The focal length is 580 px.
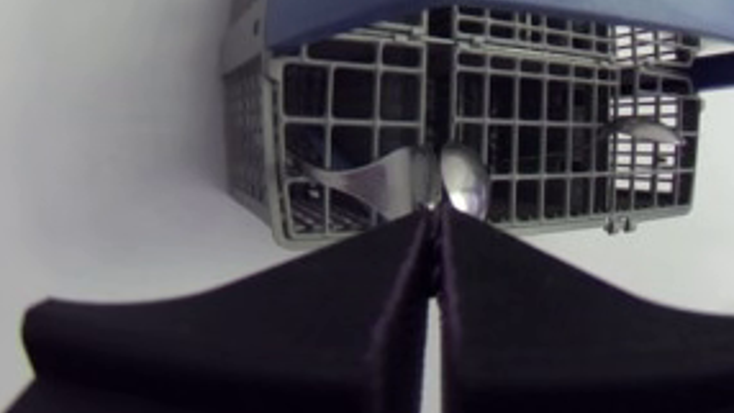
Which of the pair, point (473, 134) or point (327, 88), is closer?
point (327, 88)

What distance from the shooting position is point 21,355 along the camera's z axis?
0.882 ft

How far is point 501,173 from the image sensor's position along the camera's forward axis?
22.7 centimetres

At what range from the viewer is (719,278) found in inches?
19.01

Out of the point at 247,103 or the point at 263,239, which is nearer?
the point at 247,103

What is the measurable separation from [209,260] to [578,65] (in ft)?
0.685

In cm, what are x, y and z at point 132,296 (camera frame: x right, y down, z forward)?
(-12.3, 5.2, 28.9)

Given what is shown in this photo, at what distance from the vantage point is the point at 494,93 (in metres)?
0.223

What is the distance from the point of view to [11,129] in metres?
0.255

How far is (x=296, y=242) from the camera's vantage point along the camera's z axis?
19.4cm

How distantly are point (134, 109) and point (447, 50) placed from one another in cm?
16.6

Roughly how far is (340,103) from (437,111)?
3.8 centimetres

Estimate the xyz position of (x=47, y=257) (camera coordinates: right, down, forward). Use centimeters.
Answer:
(-16.5, 3.5, 27.0)

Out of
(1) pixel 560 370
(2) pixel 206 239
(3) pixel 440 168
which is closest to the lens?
(1) pixel 560 370

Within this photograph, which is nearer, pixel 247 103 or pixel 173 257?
pixel 247 103

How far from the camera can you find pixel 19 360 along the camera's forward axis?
10.56 inches

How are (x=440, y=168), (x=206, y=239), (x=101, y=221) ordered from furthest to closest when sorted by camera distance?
(x=206, y=239) > (x=101, y=221) > (x=440, y=168)

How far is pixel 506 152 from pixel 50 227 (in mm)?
225

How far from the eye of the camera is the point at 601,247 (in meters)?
0.412

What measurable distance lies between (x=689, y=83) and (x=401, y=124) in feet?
0.547

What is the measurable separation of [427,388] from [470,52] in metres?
0.232

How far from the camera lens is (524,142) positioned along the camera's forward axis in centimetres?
23.4

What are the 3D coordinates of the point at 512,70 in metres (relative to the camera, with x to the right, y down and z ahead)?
(0.057, -0.053, 0.219)
